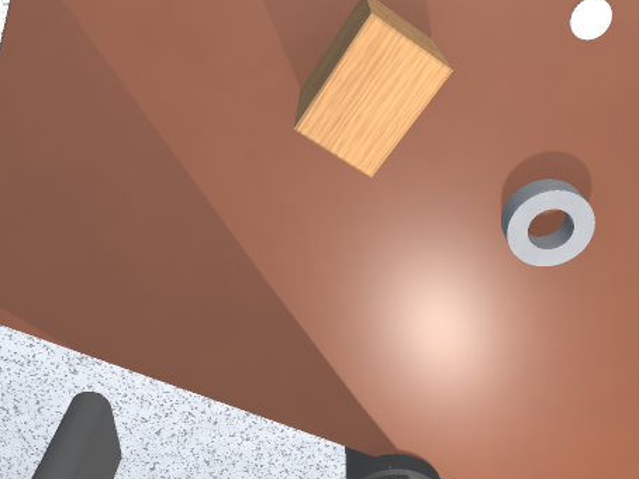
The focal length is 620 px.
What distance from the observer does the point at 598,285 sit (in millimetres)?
478

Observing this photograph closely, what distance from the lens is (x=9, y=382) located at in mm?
1674

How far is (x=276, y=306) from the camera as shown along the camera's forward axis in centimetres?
49.3

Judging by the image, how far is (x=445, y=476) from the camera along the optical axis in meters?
0.584

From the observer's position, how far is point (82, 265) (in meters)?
0.478

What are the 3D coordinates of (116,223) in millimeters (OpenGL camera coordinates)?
(-150, 12, -460)

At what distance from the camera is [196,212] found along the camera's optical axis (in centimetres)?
45.4

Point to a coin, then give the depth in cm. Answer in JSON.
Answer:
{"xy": [590, 19], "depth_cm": 38.0}

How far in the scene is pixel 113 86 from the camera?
1.344 ft

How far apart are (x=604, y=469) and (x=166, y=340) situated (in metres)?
0.412

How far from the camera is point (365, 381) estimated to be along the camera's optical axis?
52.9 cm

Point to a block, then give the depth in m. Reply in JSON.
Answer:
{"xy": [369, 86], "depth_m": 0.325}

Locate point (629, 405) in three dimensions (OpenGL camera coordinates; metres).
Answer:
(0.266, -0.142, -0.536)
